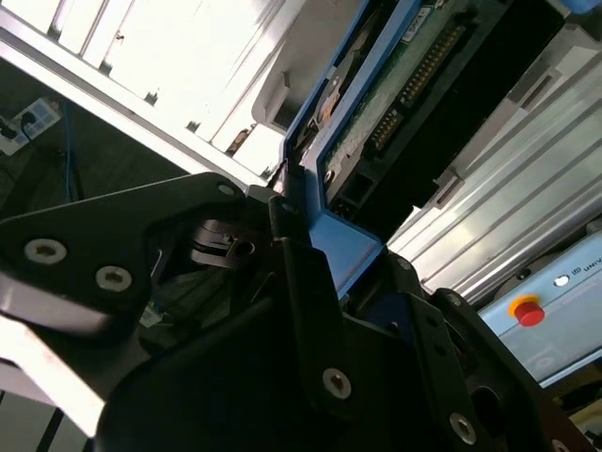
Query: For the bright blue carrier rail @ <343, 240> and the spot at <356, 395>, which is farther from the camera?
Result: Of the two, the bright blue carrier rail @ <343, 240> and the spot at <356, 395>, the farther is the bright blue carrier rail @ <343, 240>.
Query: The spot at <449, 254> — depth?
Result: The range from the camera to the spot at <449, 254> is 17.1 in.
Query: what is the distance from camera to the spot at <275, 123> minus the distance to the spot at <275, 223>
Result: Along the optical axis, the spot at <275, 123> lies beyond the spot at <275, 223> by 7.0 in.
